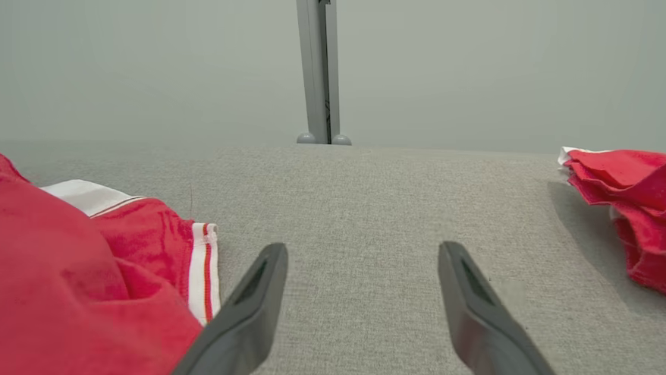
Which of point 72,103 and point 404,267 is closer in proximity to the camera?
point 404,267

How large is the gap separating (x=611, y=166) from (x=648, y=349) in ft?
0.419

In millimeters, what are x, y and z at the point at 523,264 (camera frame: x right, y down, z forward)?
(123, 50, 232)

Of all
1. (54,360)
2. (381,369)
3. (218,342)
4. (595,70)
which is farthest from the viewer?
(595,70)

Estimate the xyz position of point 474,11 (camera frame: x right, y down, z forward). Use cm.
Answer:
(23.2, -28.8, 62.5)

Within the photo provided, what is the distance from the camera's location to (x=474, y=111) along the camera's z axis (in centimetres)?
70.5

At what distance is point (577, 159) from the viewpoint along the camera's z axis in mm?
283

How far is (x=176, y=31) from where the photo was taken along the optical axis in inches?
28.56

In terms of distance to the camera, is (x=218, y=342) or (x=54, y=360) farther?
(x=54, y=360)

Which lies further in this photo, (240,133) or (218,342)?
(240,133)

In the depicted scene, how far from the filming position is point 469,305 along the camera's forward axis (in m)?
0.081

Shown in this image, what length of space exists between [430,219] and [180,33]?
2.116 feet

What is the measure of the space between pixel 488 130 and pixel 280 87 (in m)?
0.410

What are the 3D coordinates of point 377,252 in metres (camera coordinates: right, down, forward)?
(0.029, 0.043, 0.246)

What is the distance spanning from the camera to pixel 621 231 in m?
0.248

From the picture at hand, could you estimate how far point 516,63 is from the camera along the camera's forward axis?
651mm

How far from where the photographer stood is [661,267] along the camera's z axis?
0.640 feet

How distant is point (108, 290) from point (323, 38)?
0.618 m

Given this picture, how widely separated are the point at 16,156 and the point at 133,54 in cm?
41.0

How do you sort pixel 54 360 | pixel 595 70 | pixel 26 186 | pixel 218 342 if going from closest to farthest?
pixel 218 342 → pixel 54 360 → pixel 26 186 → pixel 595 70

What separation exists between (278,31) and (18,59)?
1.813 ft

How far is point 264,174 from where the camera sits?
13.98 inches

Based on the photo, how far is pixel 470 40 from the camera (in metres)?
0.647
